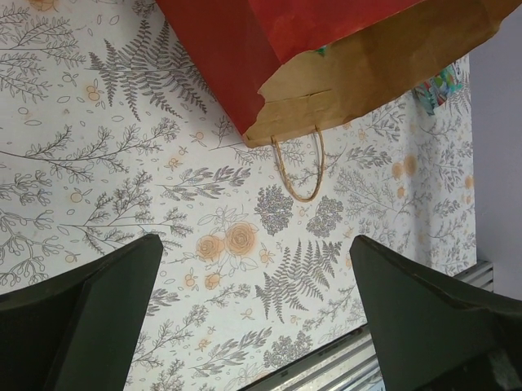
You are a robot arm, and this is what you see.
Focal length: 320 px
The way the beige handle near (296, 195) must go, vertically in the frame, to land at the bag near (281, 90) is up.
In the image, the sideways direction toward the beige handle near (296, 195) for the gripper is right.
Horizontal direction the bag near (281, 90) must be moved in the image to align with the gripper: left.
